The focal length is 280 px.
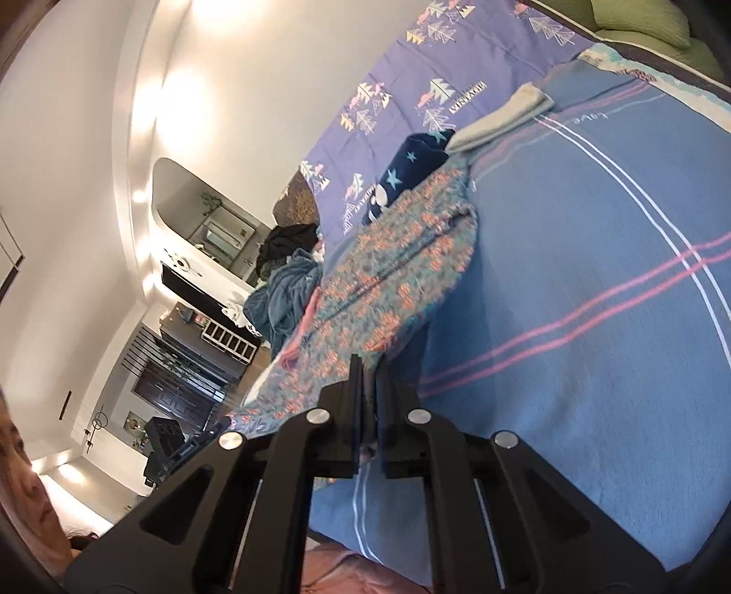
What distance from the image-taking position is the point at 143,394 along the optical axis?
4221mm

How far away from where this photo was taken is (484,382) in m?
0.184

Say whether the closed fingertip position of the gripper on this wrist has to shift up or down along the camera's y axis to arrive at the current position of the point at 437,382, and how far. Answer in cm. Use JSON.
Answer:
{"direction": "down", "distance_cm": 4.2}

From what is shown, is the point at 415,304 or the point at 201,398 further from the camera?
the point at 201,398

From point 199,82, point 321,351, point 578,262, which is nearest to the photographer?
point 578,262

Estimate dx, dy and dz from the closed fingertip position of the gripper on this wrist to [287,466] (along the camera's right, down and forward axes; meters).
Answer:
(-0.020, 0.005, -0.074)

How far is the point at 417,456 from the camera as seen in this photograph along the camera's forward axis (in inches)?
2.54

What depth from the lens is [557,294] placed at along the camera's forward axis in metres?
0.173

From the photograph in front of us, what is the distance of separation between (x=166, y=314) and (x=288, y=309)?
14.464 feet

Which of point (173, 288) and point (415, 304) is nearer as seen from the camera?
point (415, 304)

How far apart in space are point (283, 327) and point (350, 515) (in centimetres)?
113.1

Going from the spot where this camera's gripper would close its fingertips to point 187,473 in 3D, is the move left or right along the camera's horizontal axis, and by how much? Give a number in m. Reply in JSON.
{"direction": "left", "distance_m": 0.046}

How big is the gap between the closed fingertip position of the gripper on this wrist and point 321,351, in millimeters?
369

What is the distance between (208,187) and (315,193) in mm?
3239

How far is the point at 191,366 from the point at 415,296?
5.749 m

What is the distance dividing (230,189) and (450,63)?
191.6cm

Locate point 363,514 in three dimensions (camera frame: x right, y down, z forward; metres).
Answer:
(-0.002, 0.193, 0.185)

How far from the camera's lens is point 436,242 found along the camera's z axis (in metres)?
0.367

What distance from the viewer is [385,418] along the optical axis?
0.078m

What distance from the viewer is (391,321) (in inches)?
13.60

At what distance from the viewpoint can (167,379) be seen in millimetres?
4565

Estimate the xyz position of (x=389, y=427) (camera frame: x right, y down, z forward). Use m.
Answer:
(0.007, 0.040, 0.074)

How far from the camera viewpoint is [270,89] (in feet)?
4.385

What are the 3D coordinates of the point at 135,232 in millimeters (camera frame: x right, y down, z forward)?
(-2804, -694, 2487)

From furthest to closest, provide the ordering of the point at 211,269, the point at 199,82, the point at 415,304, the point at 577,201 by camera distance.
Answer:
the point at 211,269, the point at 199,82, the point at 415,304, the point at 577,201

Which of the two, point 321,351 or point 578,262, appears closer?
point 578,262

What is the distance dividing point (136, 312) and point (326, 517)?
548.8 cm
